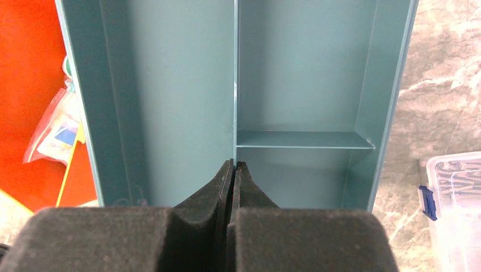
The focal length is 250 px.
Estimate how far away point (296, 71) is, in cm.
14.2
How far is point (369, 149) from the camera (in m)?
0.14
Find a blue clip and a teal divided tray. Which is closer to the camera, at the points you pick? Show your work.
Blue clip: pixel (428, 198), depth ≈ 22.3 cm
Teal divided tray: pixel (254, 81), depth ≈ 14.5 cm
Depths: 14.5 < 22.3
Closer: teal divided tray
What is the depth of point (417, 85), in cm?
25.6
